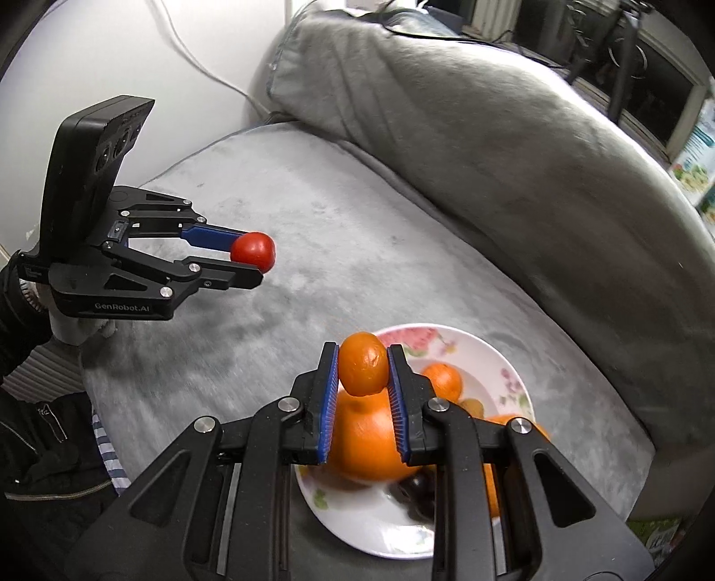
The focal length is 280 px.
From where this photo was taken, how far away is the surface at column 259, row 157?
A. 117.8 cm
B. 213.9 cm
C. 64.9 cm
D. 35.8 cm
D

From where this photo was taken, how far away is the small orange tangerine @ column 363, row 369?
A. 20.4 cm
B. 39.2 cm
C. 10.7 cm
D. 75.1 cm
C

From where this photo was taken, how far away is the surface at column 501, row 106?
A. 16.9 cm
B. 27.2 cm
A

From where this photo was taken, how far away is the surface at column 447, row 371?
A. 18.1 cm
B. 37.1 cm
A

From where this photo was taken, how far away is the surface at column 209, row 375?
A. 29.5 cm
B. 44.9 cm
C. 12.8 cm
D. 19.4 cm
D

